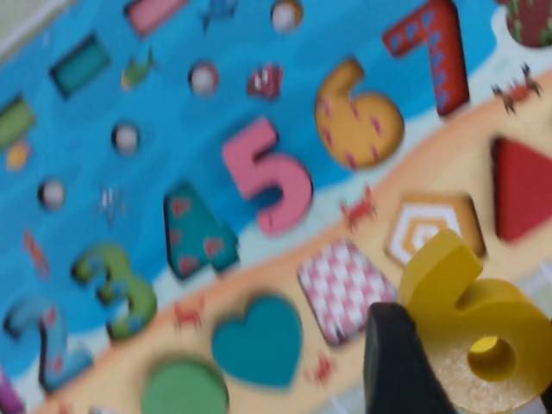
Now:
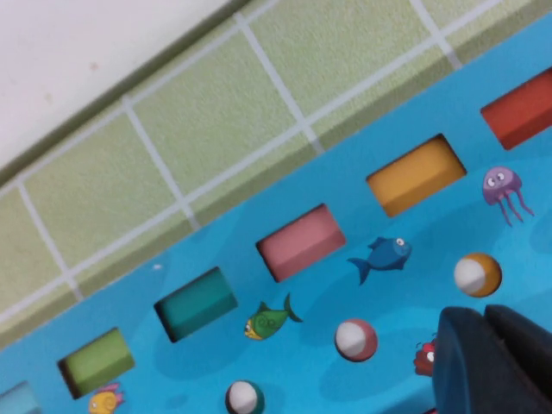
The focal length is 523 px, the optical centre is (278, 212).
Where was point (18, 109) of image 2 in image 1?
out of view
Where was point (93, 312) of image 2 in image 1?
[0, 87]
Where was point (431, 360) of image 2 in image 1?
[258, 85]
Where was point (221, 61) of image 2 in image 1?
out of view
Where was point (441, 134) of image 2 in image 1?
out of view
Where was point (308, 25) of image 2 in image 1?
out of view
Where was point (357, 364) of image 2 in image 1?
[206, 95]
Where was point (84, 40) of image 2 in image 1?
out of view
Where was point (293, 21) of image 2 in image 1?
out of view
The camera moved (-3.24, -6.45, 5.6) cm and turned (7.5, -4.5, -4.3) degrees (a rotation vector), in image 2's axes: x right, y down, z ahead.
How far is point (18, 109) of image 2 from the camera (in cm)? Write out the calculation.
In image 1: out of view, so can't triangulate
Estimated depth ≈ 19.7 cm
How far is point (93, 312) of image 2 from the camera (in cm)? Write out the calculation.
In image 1: (0, 87)
Lens distortion: small
Without the rotation = (0, 87) rotated by (-7.5, 4.5, 4.3) degrees = (63, 143)
Disparity in y = 143 − 312 = -169 px
Pixels from centre = 143 − 212 = -69 px
Depth = (focal length × move down − pixels from centre × move ahead) ÷ disparity = (523 × (-6.45) − (-69) × 5.6) ÷ (-169) = (-3373.35 − (-386.4)) ÷ (-169) = -2986.95 ÷ (-169) = 17.7 cm
